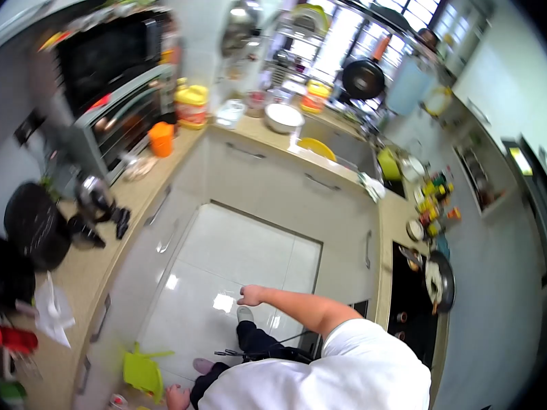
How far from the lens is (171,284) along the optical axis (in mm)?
1270

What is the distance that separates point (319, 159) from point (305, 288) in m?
0.941

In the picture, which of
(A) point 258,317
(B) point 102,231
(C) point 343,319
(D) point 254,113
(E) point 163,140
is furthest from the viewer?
(A) point 258,317

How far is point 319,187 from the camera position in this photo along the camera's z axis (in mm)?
1196

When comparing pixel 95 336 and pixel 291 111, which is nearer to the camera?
pixel 95 336

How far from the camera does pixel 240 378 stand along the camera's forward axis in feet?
0.987

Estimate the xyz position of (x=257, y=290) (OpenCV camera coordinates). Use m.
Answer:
(-0.043, 0.249, 0.579)

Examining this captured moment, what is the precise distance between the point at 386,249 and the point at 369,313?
0.307 meters

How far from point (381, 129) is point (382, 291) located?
1115mm

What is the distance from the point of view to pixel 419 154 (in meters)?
1.210

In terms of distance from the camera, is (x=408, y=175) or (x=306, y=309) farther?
(x=408, y=175)

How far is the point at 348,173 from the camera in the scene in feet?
3.445

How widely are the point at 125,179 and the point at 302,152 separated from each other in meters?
0.858

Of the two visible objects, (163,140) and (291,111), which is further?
(291,111)

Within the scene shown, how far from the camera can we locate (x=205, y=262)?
1.401 metres

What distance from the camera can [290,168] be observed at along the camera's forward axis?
1126 millimetres

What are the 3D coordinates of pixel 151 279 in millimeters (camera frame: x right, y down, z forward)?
(-667, 418, 966)

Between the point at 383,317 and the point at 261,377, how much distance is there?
0.640 meters

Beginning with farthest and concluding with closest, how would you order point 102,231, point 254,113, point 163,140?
1. point 254,113
2. point 163,140
3. point 102,231

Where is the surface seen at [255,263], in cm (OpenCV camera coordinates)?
(-12.6, 42.9, 148.7)

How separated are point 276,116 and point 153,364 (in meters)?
1.522

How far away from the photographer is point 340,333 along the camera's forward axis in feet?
0.948

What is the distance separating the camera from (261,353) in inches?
19.04
